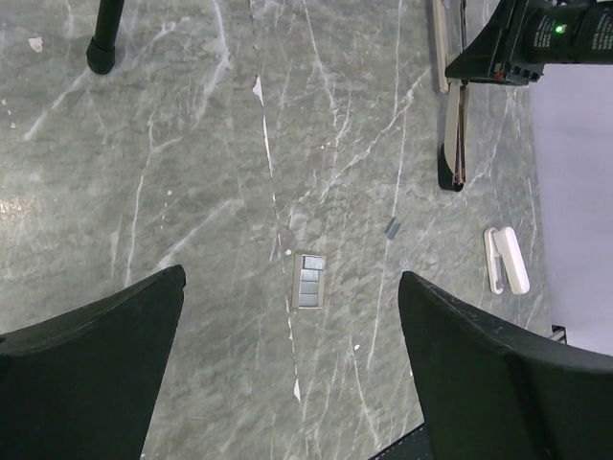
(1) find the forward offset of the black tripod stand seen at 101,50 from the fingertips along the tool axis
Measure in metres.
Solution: 0.184
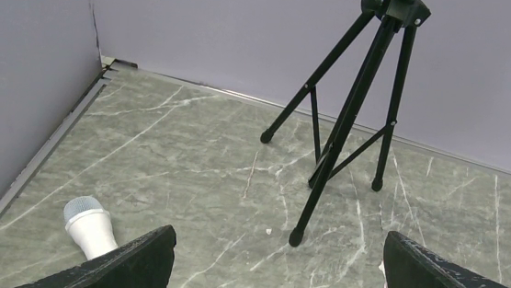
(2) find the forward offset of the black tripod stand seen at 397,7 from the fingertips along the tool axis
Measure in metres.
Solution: 0.284
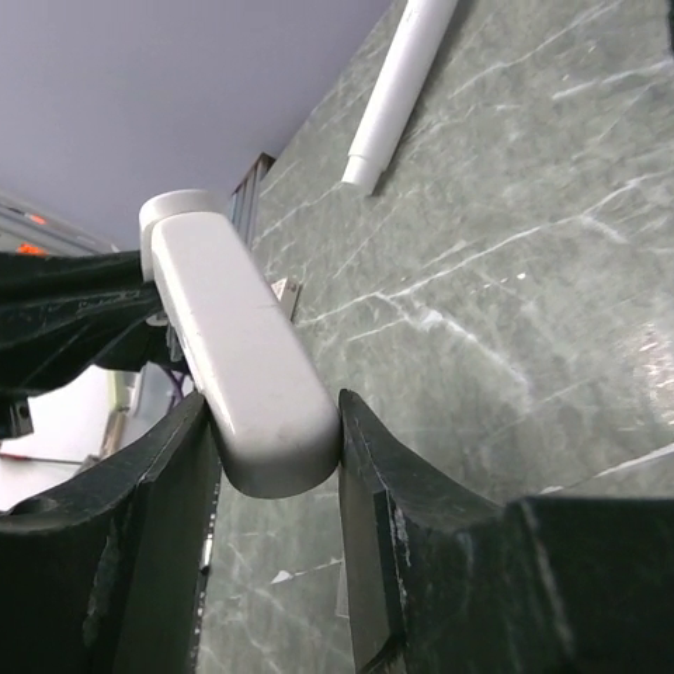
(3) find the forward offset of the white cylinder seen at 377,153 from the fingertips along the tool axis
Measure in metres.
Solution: 0.278
